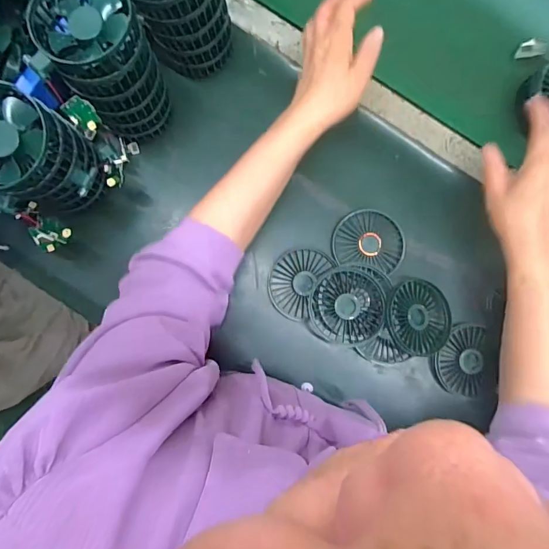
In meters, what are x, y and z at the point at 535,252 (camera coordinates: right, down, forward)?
(0.255, -0.021, 0.398)

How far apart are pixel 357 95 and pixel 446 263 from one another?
0.762ft

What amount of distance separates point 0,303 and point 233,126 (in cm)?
71.0

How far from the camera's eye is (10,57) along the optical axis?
0.408 metres

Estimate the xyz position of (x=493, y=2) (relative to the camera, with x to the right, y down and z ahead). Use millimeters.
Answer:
(296, -370, 553)

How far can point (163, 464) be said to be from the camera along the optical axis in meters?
0.217

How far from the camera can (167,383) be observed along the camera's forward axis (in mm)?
261

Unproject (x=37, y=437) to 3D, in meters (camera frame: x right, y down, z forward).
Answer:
(-0.110, 0.075, 0.189)

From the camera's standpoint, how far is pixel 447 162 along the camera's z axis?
0.509 metres

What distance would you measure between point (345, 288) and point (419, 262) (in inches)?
4.05

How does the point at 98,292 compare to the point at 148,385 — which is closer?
the point at 148,385

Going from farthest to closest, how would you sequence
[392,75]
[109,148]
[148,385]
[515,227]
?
[392,75]
[109,148]
[515,227]
[148,385]

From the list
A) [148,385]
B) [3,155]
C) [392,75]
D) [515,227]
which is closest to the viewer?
[148,385]

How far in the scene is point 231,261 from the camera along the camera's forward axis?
0.411m

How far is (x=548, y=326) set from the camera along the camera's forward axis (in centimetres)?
39.9

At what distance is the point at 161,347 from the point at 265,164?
214 mm

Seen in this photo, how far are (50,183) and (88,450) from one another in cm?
27.4

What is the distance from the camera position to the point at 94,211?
470 millimetres

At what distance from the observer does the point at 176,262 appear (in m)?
0.383

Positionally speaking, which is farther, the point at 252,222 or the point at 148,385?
the point at 252,222

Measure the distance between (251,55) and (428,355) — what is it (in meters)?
0.425

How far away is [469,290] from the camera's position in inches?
19.64
